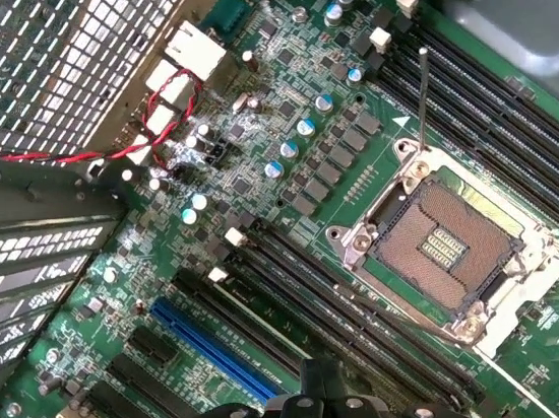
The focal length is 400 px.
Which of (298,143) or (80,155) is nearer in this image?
(80,155)

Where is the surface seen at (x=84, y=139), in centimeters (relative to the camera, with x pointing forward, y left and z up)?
(17.9, 8.6, 3.1)

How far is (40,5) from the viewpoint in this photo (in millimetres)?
120

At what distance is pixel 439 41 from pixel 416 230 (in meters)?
0.093

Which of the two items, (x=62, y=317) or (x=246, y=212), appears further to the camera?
(x=62, y=317)

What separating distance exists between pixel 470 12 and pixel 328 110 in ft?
0.261

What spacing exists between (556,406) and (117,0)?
269 mm

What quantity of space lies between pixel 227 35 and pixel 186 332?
15.4 centimetres

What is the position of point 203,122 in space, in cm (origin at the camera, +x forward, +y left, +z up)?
(21.2, 3.9, 4.5)

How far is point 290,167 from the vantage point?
20.7 cm

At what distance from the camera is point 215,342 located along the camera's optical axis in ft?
0.686

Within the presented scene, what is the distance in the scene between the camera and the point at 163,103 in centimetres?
19.5

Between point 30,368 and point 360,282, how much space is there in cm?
19.2

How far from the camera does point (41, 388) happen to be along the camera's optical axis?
0.213m

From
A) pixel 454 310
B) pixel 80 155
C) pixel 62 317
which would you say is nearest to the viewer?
pixel 80 155

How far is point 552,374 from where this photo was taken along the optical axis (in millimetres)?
195

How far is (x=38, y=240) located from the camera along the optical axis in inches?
6.30

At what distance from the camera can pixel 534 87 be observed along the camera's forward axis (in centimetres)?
19.2

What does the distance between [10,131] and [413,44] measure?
17.5 centimetres

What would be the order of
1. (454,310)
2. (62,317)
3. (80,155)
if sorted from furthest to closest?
(62,317)
(454,310)
(80,155)

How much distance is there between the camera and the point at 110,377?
22.1 cm

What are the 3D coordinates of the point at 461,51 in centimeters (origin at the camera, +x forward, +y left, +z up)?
(19.3, -8.8, 7.7)

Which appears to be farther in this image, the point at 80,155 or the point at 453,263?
the point at 453,263
